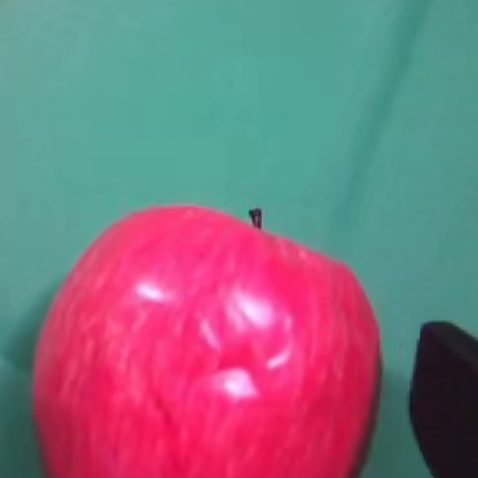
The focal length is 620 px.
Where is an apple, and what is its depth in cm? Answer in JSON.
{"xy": [206, 369], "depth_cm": 10.7}
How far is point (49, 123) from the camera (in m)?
0.20
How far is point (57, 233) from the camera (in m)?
0.19
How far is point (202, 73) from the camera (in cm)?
20.0
